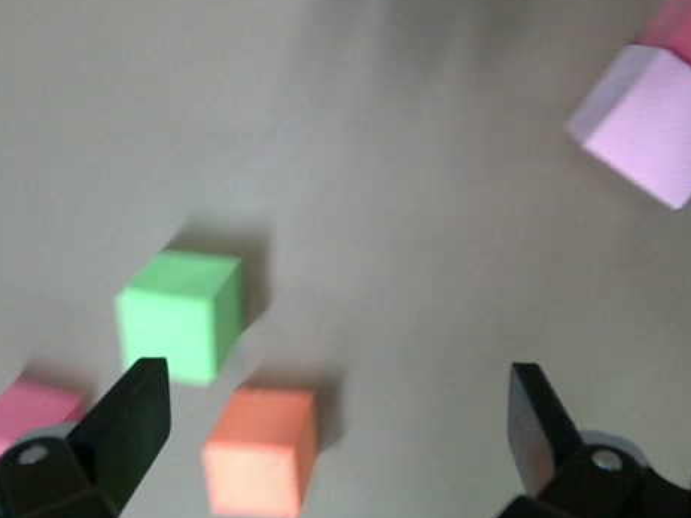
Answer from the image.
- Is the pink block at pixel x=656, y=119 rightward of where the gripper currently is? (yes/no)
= Yes
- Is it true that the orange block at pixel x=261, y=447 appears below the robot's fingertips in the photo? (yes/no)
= Yes
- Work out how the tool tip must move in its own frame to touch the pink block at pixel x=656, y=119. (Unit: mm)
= right 152, up 78, forward 136
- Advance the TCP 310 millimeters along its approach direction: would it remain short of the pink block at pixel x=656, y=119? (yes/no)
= No
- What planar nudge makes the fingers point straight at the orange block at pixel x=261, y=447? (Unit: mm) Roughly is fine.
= left 68, down 141
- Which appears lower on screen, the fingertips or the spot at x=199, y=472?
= The spot at x=199, y=472
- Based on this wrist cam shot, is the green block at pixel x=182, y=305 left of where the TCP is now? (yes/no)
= Yes
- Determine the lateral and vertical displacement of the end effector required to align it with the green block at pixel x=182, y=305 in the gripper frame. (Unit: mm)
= left 110, down 35
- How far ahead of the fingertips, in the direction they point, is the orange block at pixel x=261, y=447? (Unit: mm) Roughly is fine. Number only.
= 211
